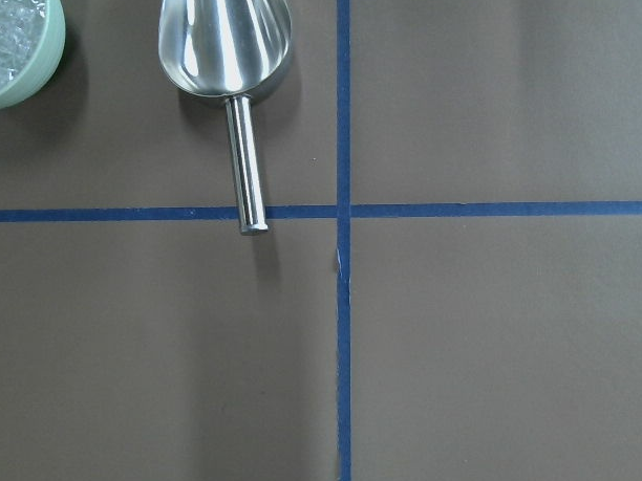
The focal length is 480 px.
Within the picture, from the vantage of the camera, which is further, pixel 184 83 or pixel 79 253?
pixel 79 253

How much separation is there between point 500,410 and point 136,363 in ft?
0.919

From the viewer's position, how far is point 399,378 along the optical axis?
365mm

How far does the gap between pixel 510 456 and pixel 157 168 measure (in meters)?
0.347

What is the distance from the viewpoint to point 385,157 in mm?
370

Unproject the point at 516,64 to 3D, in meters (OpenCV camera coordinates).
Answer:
(0.148, -0.133, 0.364)

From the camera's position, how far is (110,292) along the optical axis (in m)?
0.385

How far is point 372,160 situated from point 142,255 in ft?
0.640

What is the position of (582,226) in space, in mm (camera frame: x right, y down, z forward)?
(194, -10, 357)

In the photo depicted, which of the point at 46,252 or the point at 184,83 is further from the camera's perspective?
the point at 46,252

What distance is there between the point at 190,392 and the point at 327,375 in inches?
4.24

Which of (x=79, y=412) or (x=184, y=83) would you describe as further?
(x=79, y=412)

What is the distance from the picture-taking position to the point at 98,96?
1.282ft

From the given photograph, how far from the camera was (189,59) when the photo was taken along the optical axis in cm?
35.6

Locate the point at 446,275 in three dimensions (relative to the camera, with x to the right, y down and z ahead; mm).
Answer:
(94, 26, 364)

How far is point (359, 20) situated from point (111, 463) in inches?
15.59

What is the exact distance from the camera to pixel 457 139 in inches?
14.42

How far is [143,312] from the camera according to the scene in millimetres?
383

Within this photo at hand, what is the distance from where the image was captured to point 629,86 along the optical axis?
357 mm

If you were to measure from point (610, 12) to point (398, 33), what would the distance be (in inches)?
6.25

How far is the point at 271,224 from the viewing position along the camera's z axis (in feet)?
1.235
